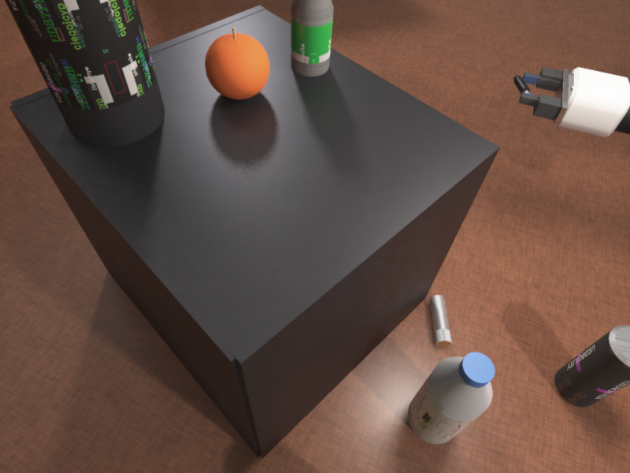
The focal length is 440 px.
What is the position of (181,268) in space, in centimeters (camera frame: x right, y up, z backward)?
(-9.7, -2.3, -32.2)

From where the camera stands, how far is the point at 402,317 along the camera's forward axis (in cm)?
61.0

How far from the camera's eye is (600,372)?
1.634ft

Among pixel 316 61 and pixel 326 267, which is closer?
pixel 326 267

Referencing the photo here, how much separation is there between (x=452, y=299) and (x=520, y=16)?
36.97 inches

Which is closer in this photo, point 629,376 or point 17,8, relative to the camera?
point 17,8

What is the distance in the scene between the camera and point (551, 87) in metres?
0.551

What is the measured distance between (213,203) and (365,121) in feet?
0.569

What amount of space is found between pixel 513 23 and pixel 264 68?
1029 mm

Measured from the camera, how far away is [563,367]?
1.870 ft

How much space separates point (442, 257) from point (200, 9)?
0.958 meters

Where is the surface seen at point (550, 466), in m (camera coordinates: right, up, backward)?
(0.278, -0.271, -0.522)

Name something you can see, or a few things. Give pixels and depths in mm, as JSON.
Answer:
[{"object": "bottle", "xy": [452, 397], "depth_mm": 437}, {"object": "battery", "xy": [440, 321], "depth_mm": 608}]

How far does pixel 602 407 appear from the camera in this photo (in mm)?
567

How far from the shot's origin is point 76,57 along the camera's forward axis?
1.074ft

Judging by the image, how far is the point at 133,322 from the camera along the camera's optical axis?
0.608 metres

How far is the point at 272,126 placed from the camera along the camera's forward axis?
423mm

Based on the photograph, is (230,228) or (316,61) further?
(316,61)
